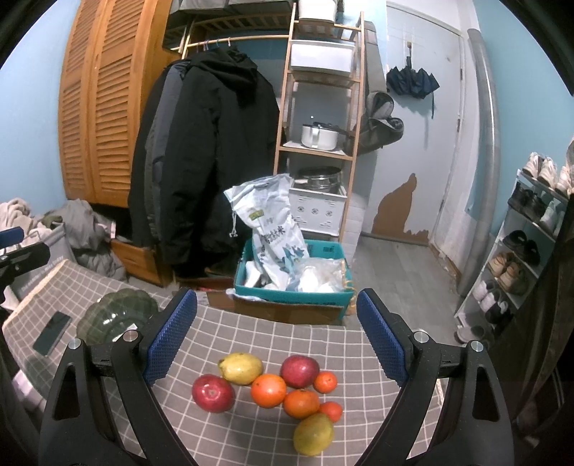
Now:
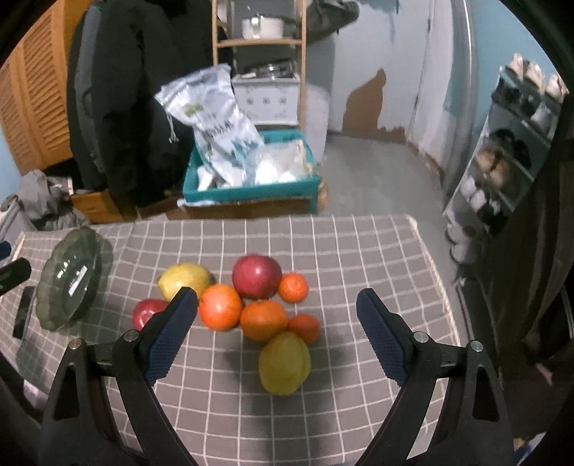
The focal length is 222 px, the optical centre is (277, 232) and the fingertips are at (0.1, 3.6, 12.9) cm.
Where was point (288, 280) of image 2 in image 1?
[323, 376]
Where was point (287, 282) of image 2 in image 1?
[323, 378]
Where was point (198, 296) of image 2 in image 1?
[252, 380]
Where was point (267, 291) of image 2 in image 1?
[308, 383]
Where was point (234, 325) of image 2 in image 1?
[277, 404]
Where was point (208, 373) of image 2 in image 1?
[249, 436]
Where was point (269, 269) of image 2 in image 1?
[312, 368]
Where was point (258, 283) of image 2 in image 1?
[303, 377]
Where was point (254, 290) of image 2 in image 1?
[299, 382]
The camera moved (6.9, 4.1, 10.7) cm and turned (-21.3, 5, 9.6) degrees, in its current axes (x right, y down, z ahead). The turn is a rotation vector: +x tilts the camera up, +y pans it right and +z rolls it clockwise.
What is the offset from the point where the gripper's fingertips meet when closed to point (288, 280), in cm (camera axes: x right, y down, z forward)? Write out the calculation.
Match in image 1: (323, 376)
Lens distortion: too large to triangulate
Estimated depth ~ 30.8 cm
Right of the camera ~ 1.5 cm
Down from the camera ~ 6.9 cm
Offset = (right, down, depth) - fingertips = (1.5, 6.9, 30.8) - (0.1, 3.6, 12.9) = (1.4, 3.3, 17.9) cm
If I closed now, would that point be between the fingertips? no
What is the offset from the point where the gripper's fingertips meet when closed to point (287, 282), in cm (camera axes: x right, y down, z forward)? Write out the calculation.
Match in image 1: (323, 378)
Lens distortion: too large to triangulate
Estimated depth ~ 30.6 cm
Right of the camera ~ 1.4 cm
Down from the camera ~ 7.1 cm
Offset = (right, down, depth) - fingertips = (1.4, 7.1, 30.6) - (0.1, 3.6, 12.9) = (1.3, 3.5, 17.7) cm
If I closed now, would that point be between the fingertips? no
